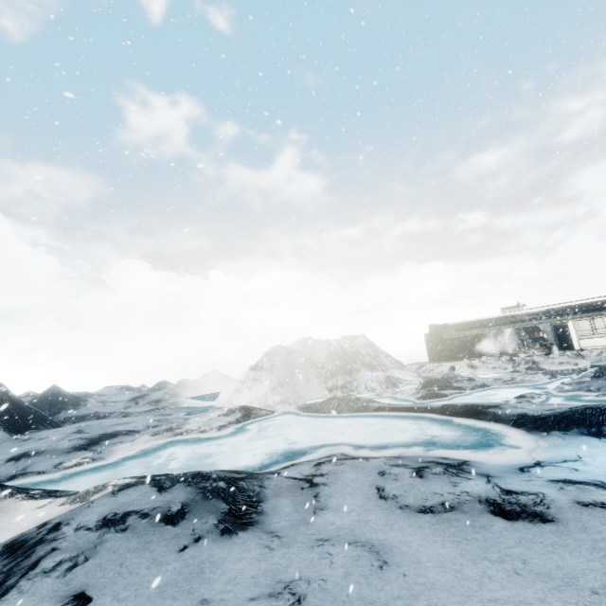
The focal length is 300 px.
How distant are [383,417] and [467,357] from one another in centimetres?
2379

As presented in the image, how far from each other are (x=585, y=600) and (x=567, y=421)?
812 cm

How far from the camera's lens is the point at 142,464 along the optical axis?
44.2ft

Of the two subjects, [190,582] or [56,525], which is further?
[56,525]

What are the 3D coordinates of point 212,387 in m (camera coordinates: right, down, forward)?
(-14.98, 14.04, 50.19)

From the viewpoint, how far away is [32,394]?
59.6 metres

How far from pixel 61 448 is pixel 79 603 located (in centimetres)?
1501

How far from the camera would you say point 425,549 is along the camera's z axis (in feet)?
15.9

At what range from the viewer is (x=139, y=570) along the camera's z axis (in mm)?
4910

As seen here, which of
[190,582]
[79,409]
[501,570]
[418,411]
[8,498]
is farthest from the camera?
[79,409]

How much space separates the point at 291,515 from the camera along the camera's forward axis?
260 inches

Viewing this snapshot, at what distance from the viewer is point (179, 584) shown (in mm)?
4543

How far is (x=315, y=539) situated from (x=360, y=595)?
5.10 feet

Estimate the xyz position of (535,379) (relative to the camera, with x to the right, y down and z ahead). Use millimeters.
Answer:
(15787, 5177, 20578)

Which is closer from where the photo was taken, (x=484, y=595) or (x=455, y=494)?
(x=484, y=595)

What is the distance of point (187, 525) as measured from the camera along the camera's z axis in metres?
6.00

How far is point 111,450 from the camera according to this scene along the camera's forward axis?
15516 mm

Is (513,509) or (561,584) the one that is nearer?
(561,584)

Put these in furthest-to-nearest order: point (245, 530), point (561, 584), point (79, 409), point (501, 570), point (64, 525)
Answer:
point (79, 409) → point (64, 525) → point (245, 530) → point (501, 570) → point (561, 584)

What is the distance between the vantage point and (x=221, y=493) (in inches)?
277

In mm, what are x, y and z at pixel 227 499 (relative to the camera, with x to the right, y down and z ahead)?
(-1704, 4448, 6859)

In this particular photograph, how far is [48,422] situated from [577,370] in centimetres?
4228

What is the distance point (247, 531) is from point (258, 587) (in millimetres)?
1666
